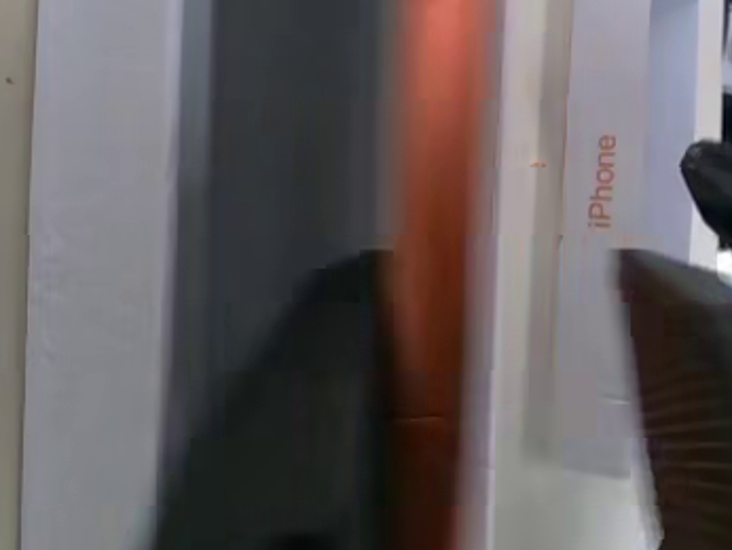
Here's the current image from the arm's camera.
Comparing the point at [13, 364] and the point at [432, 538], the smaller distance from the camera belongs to the point at [432, 538].
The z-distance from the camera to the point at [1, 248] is 11.0 cm.
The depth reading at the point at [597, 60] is 28.3 cm.
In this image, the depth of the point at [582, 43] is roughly 28.7 cm.
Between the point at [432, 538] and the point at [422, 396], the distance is 1.2 cm.
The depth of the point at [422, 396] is 7.4 cm.
